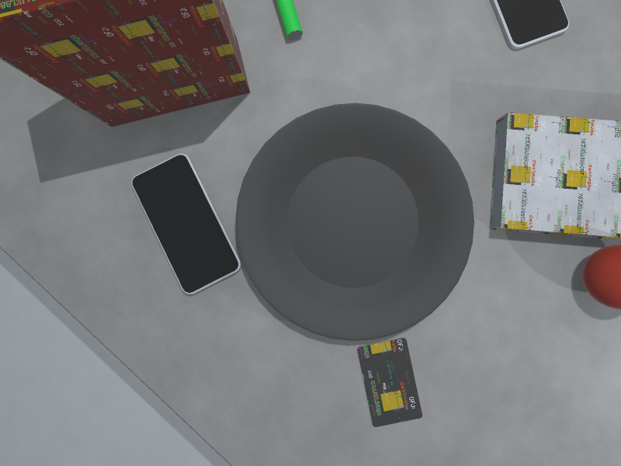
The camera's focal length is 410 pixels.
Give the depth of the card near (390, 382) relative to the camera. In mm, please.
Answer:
444 mm
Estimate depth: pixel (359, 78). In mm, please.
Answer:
460 mm
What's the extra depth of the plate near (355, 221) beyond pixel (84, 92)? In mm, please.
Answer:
75 mm
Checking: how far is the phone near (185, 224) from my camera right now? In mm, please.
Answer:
447 mm
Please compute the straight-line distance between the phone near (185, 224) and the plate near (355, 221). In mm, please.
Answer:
183 mm
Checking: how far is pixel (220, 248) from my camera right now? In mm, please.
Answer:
446 mm
